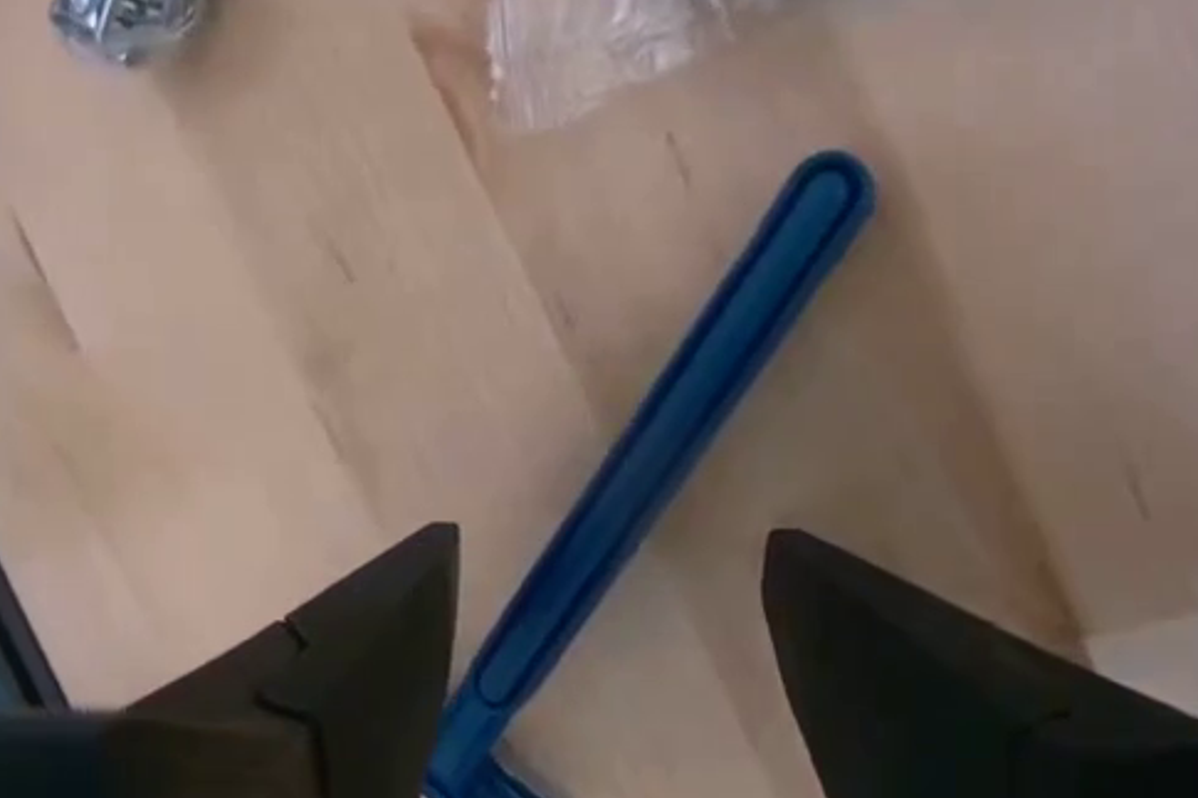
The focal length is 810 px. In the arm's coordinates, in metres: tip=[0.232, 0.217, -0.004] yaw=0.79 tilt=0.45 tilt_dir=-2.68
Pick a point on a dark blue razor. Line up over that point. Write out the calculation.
Dark blue razor: pixel (663, 450)
Going straight down, the gripper lands at: (632, 554)
Offset right in the image ~ 0.004 m
Offset up in the image ~ 0.016 m
Image right, in the arm's axes = (cos(yaw), sin(yaw)) = (cos(0.79), sin(0.79)) = (0.704, 0.710)
Image up, in the arm's axes = (-sin(yaw), cos(yaw)) = (-0.710, 0.704)
Move = offset right * image right + offset up * image up = 0.004 * (0.704, 0.710) + 0.016 * (-0.710, 0.704) = (-0.009, 0.014) m
New position = tip + move = (0.232, 0.217) + (-0.009, 0.014) = (0.223, 0.231) m
Distance to move = sqrt((-0.009)**2 + 0.014**2) = 0.017 m
Already lined up (within 0.02 m)? 0.017 < 0.02, so yes
